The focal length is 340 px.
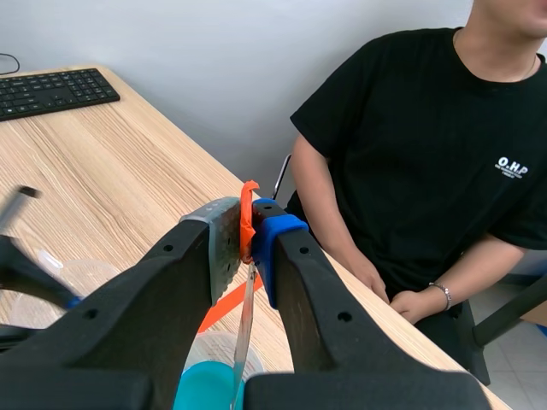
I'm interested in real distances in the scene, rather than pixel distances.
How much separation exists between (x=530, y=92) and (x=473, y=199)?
196 millimetres

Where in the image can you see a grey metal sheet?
[243, 329]

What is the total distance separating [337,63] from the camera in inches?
31.49

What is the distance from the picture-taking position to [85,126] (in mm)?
606

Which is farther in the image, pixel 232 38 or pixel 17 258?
pixel 232 38

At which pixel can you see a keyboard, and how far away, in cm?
(50, 90), 63.1 cm

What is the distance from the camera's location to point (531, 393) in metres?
1.304

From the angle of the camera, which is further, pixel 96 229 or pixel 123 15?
pixel 123 15

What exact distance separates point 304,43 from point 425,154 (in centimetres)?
38.3

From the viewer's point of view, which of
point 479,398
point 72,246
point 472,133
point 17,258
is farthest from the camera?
point 472,133

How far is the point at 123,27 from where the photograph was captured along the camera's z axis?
28.28 inches

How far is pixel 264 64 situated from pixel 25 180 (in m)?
0.545

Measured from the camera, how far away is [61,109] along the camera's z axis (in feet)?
2.035

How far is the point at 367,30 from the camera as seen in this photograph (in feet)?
2.463

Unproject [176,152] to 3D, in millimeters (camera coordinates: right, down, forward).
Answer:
(-190, -95, 621)

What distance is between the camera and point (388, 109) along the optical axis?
61.1cm

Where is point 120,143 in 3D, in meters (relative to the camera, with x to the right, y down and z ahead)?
(-0.286, -0.109, 0.601)

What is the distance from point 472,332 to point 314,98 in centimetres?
103.6

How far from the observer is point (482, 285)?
0.672 metres
